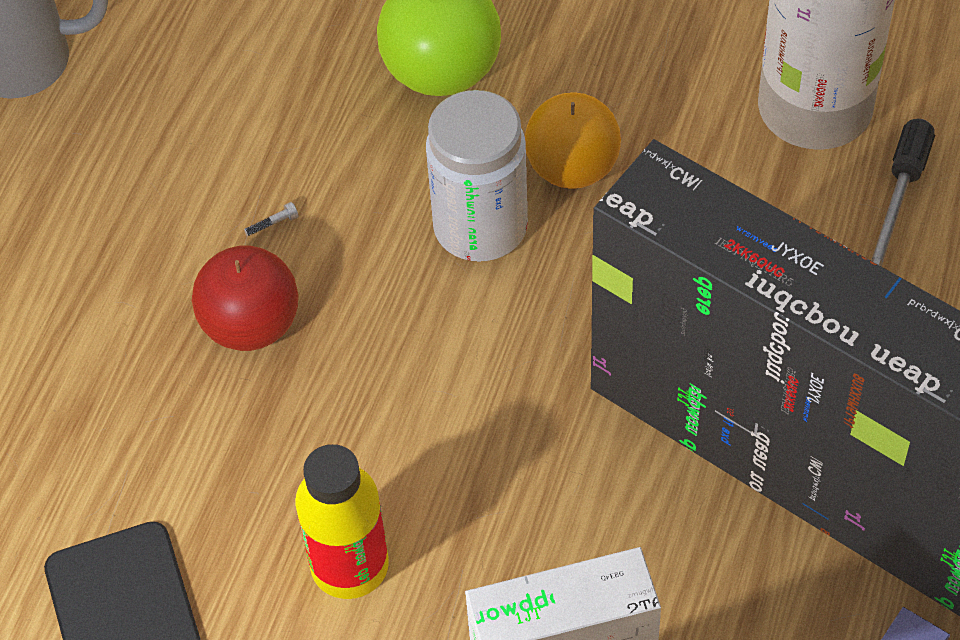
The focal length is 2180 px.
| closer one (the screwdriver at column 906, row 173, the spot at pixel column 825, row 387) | The spot at pixel column 825, row 387. |
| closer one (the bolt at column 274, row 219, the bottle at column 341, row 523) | The bottle. |
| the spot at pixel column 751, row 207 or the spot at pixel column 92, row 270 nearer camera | The spot at pixel column 751, row 207. |
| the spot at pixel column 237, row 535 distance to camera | 1.28m. |
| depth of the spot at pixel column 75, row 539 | 1.29m. |
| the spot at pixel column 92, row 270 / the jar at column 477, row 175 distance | 0.27m. |
